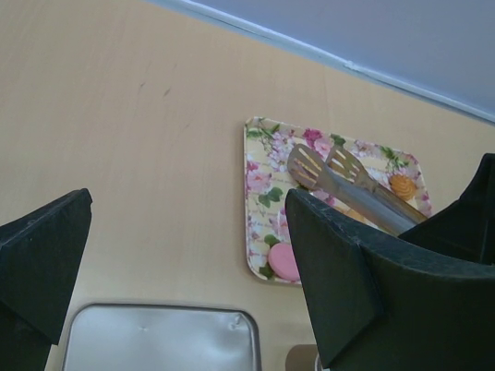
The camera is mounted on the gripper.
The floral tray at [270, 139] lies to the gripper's right.
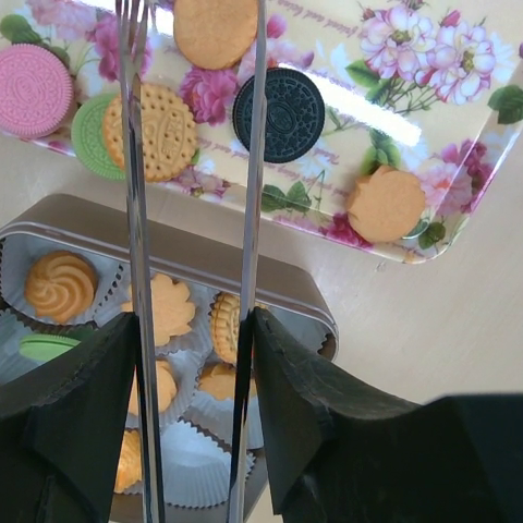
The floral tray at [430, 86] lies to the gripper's right.
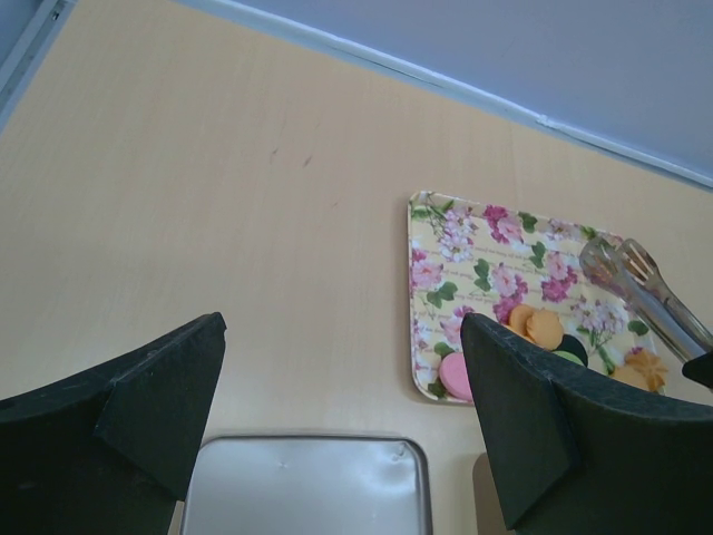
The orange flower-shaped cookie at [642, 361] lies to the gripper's right.
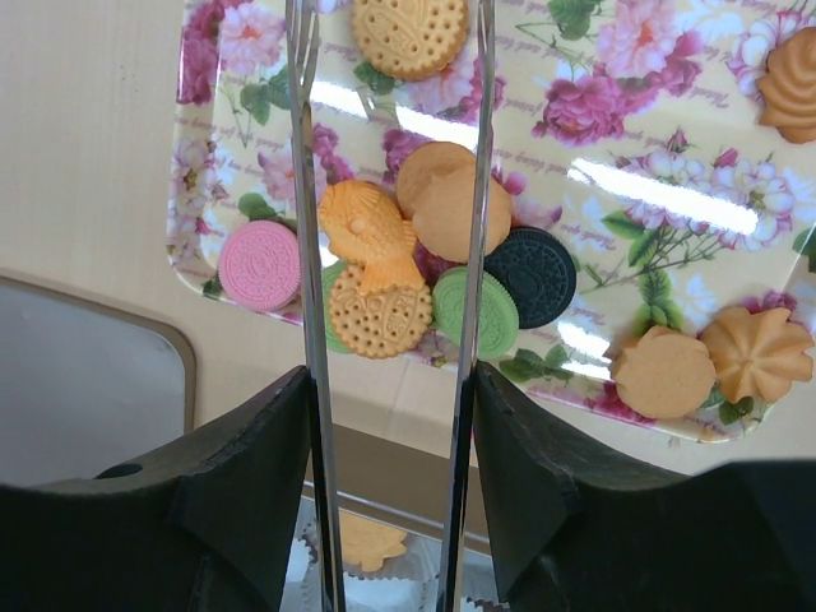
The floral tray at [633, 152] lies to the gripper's right.
